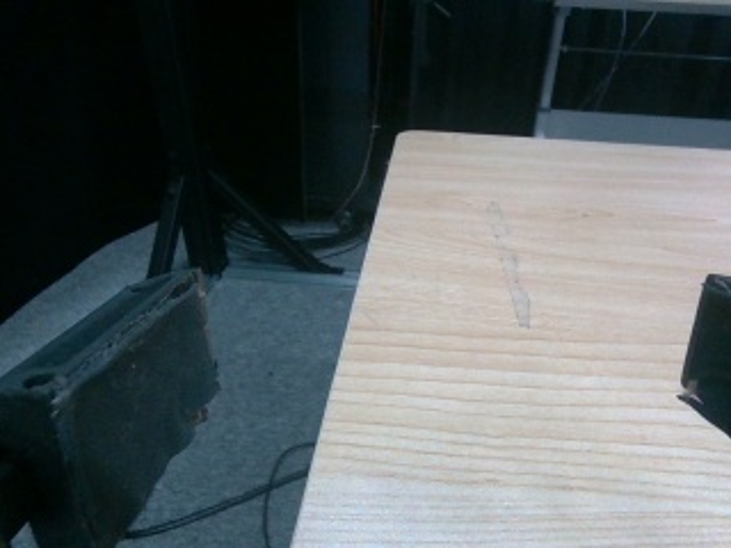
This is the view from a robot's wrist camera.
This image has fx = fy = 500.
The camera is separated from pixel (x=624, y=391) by 18.0 centimeters.
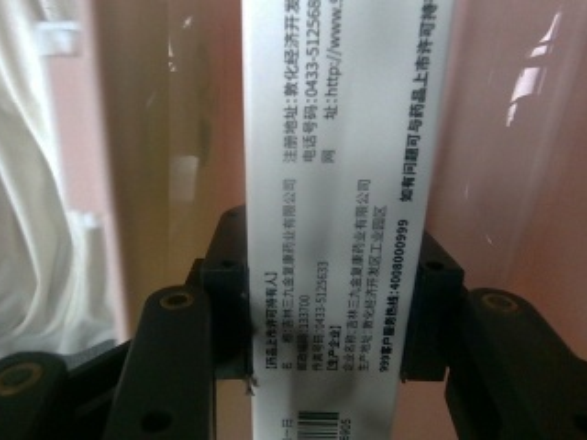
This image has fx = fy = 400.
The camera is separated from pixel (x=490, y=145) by 19.2 centimeters.
